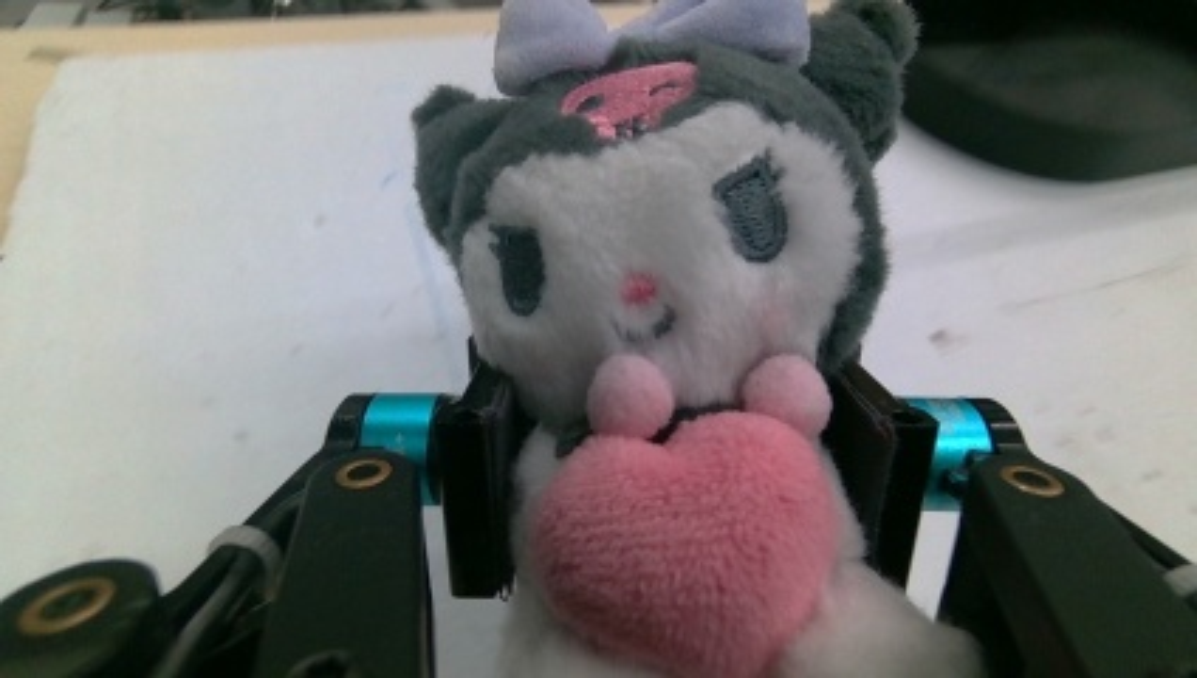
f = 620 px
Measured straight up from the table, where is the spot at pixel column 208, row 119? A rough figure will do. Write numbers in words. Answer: Zero centimetres.
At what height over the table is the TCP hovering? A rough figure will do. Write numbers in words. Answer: Seven centimetres.
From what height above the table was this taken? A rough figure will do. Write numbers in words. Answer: Sixteen centimetres.
